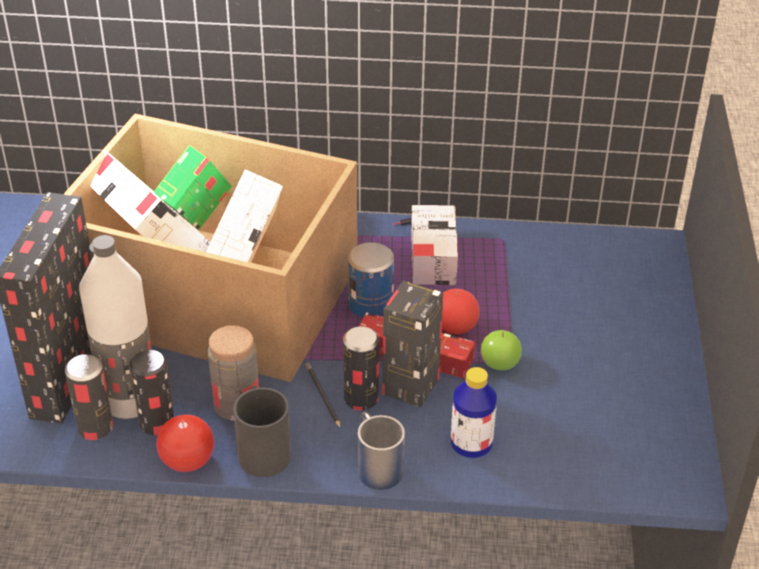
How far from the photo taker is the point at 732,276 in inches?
75.81

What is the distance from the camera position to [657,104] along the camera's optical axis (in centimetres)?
239.4

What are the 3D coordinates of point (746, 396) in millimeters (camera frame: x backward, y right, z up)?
(-1791, 500, -152)

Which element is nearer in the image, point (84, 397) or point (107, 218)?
point (84, 397)

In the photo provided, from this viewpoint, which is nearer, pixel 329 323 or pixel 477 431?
pixel 477 431

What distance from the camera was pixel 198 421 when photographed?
1.899 metres

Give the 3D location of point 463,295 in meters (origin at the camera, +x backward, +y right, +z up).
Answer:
(-2.110, 0.135, -0.018)

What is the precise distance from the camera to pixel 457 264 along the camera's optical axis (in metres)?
2.274

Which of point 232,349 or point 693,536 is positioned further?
point 693,536

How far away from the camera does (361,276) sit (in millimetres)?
2104

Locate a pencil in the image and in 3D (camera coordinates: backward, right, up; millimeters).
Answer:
(322, 393), at (-2030, -87, -169)

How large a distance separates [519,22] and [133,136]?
700mm

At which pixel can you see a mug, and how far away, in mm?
[266, 441], 1863 mm

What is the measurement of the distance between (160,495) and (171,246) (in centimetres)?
103.8

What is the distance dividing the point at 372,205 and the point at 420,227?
0.366 m

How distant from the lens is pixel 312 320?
2092mm

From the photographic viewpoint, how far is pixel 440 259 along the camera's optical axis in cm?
219.5

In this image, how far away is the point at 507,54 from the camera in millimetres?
2349

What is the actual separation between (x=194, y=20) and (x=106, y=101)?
0.259 metres
